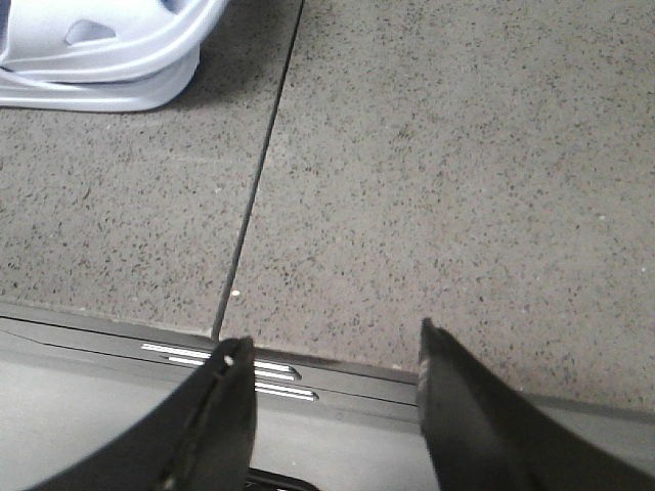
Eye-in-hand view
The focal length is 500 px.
Which of the two, point x=325, y=40 or point x=611, y=242, is further from the camera? Point x=325, y=40.
If I drew a straight line from point x=643, y=337 to point x=611, y=242, how long would it be? About 5.1cm.
Check the photo: how much farther is point x=563, y=222 than point x=169, y=471? About 21.7cm.
Given point x=630, y=182 and point x=648, y=403, return the one farther from the camera. Point x=630, y=182.
Estimate depth: point x=643, y=337. About 25.6cm.
If you stretched a string from point x=630, y=182 straight to point x=648, y=403, how long would it be? About 12.1cm.
